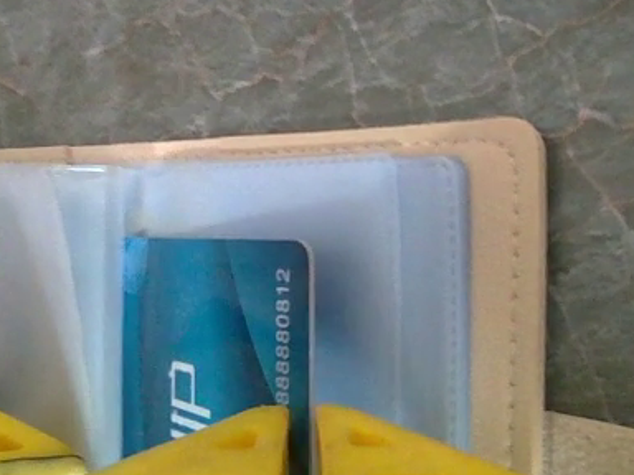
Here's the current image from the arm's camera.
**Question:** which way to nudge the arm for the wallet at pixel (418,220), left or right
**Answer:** right

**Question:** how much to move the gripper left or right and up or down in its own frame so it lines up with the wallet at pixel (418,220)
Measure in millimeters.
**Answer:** right: 18 millimeters, then up: 24 millimeters

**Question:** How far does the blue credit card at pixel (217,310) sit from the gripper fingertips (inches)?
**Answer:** 1 inch

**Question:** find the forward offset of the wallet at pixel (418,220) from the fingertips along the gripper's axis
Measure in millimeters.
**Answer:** 21 millimeters

